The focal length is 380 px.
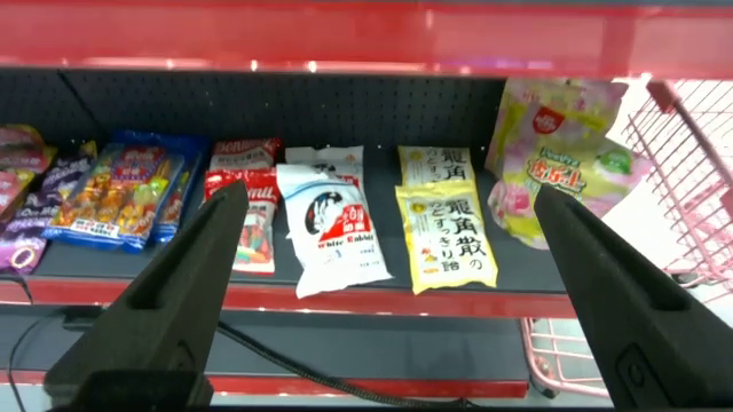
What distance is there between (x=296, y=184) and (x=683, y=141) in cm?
43.5

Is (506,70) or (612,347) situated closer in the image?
(612,347)

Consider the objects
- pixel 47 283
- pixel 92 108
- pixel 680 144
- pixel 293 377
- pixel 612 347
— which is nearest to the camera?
pixel 612 347

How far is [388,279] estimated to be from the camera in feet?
1.520

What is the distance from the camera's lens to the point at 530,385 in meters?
0.705

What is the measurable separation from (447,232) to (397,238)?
0.064 metres

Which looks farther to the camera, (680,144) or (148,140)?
(148,140)

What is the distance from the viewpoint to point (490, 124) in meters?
0.558

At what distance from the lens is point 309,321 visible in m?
0.747

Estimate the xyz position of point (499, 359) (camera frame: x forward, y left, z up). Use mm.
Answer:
(702, -251, -273)

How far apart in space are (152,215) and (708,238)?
0.632 m

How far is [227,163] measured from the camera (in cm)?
55.5

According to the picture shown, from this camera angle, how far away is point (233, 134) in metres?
0.583

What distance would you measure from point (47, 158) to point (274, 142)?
0.351m

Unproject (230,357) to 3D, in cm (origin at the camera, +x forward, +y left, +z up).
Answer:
(68.9, 24.4, -26.3)

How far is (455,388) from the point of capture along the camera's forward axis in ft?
2.226

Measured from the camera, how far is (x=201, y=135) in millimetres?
586

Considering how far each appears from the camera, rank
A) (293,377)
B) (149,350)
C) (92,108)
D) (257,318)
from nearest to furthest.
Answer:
(149,350) → (92,108) → (293,377) → (257,318)

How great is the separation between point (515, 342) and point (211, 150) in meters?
0.644

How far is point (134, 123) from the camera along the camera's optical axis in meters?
0.572

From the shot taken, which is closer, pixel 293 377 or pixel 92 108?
pixel 92 108

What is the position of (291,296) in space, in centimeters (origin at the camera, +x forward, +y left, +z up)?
(45.4, 8.8, -10.0)

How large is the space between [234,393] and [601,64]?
2.377 feet
